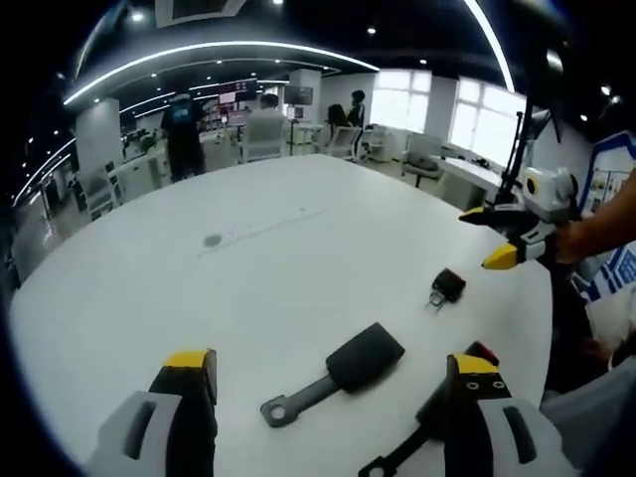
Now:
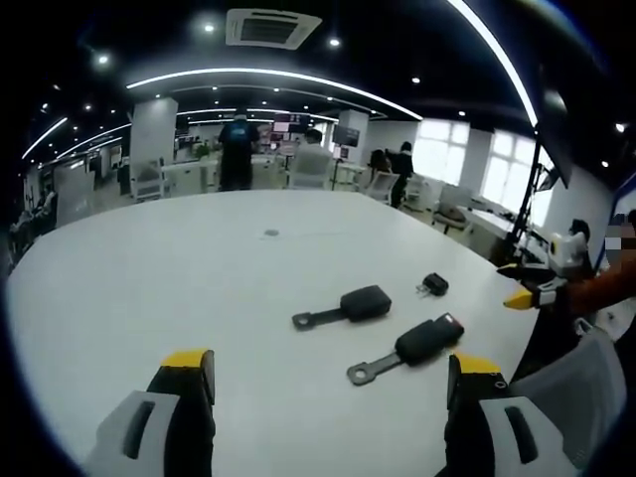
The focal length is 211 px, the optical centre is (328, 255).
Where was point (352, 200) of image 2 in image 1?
[316, 165]
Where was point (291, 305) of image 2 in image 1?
[252, 382]
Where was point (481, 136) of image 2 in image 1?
[445, 83]
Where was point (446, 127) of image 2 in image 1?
[406, 76]
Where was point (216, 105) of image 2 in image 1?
[158, 92]
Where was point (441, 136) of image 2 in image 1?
[401, 86]
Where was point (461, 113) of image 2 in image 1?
[422, 62]
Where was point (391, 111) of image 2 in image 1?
[345, 65]
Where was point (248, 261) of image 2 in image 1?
[183, 304]
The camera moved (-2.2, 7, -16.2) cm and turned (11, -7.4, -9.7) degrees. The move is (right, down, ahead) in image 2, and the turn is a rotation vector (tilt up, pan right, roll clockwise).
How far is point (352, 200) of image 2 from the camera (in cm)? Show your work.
In image 1: (316, 165)
Lens distortion: too large to triangulate
Estimated depth ≈ 102.4 cm
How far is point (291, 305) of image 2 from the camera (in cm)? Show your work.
In image 1: (252, 382)
Lens distortion: too large to triangulate
Estimated depth ≈ 32.1 cm
